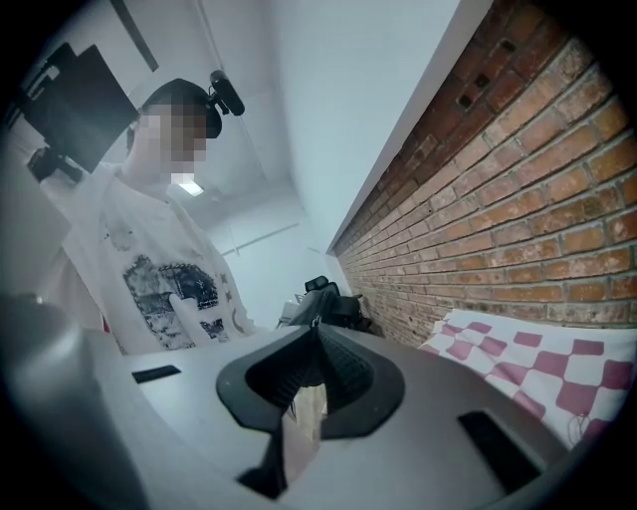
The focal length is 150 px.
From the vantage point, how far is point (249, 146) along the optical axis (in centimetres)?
193.7

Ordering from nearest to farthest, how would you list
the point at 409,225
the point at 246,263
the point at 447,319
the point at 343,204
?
the point at 447,319 < the point at 409,225 < the point at 343,204 < the point at 246,263

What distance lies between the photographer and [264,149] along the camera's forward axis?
202.6 cm

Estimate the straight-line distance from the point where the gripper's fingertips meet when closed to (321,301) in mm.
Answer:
32

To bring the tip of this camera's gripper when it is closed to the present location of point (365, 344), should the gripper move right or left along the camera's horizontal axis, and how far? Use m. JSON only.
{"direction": "right", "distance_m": 0.035}

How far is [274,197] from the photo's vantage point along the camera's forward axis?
2881mm

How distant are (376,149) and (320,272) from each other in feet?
7.53

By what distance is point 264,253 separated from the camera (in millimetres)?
2682

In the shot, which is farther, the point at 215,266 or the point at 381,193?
the point at 381,193

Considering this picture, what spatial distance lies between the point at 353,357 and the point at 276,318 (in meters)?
2.76

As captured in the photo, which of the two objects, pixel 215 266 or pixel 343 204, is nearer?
pixel 215 266

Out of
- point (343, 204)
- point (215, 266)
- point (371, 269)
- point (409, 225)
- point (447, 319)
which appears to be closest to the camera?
point (215, 266)

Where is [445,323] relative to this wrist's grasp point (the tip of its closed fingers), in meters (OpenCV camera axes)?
(0.515, 0.223, 0.356)

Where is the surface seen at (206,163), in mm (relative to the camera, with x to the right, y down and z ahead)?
(-1729, -1402, 1834)

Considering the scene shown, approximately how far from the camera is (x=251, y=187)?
2.84m

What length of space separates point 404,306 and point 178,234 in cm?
117.5

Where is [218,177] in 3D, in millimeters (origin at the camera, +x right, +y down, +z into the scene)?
(-1742, -1337, 2214)

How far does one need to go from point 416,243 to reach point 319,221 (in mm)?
1426

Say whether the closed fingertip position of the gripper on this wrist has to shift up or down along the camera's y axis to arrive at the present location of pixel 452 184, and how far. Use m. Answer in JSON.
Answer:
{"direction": "up", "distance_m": 0.273}

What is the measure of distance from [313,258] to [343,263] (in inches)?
25.16

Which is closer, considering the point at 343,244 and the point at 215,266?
the point at 215,266

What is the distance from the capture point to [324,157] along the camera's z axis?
0.92 m

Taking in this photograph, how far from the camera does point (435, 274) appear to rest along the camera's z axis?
57.4 cm

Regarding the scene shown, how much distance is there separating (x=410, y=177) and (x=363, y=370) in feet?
2.25

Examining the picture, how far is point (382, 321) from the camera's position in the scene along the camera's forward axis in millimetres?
1467

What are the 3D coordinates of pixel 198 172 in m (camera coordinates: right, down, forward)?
(-1.923, -1.310, 1.894)

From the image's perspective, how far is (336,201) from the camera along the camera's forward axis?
3.474 ft
